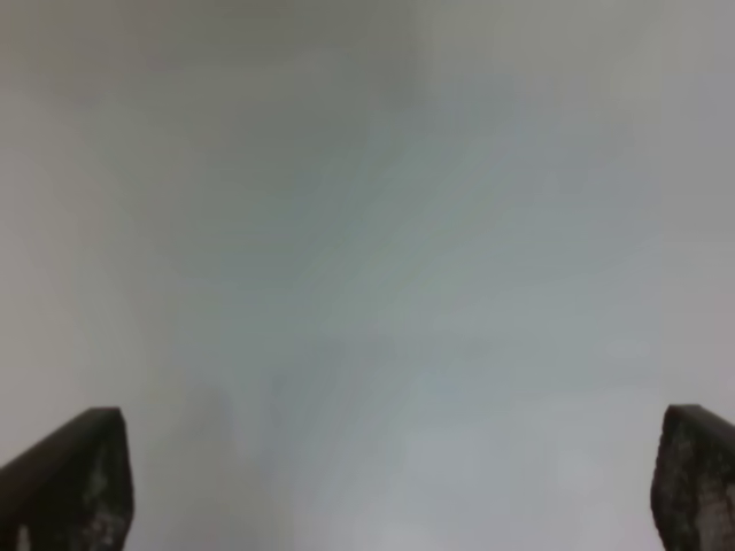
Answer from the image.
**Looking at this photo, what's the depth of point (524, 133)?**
23.7 cm

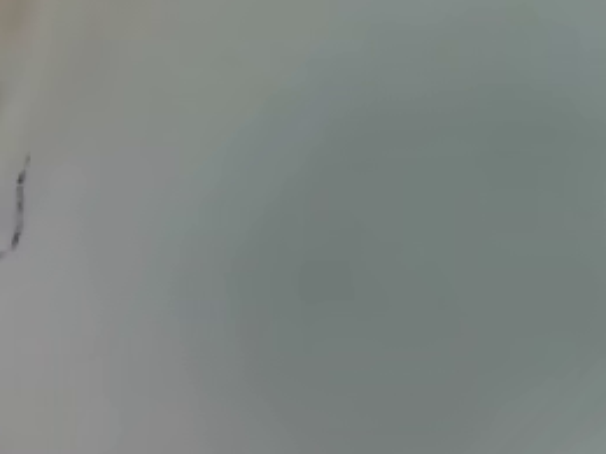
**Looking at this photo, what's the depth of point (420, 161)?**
48.1 cm

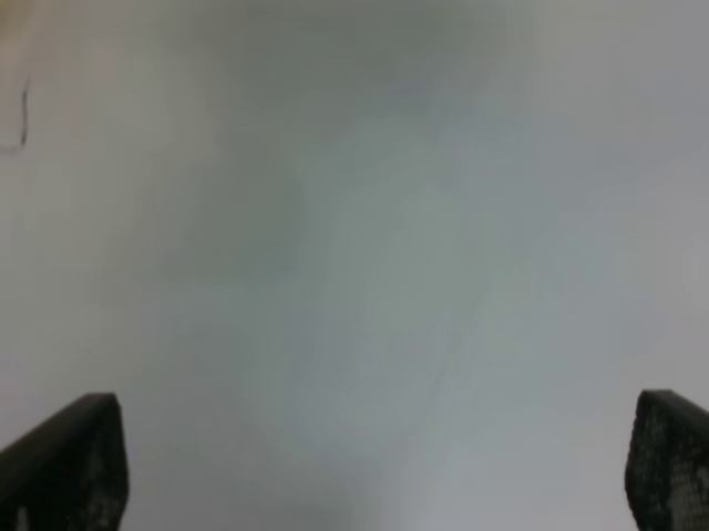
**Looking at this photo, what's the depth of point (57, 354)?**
32.5 cm

